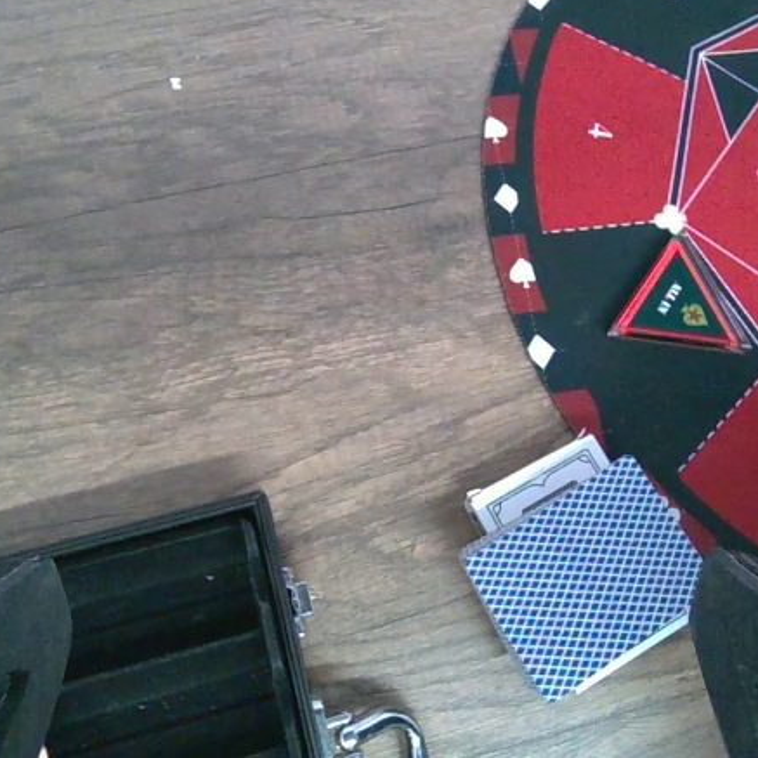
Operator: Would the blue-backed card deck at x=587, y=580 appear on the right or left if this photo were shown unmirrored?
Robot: right
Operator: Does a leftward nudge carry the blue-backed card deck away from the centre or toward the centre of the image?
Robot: toward the centre
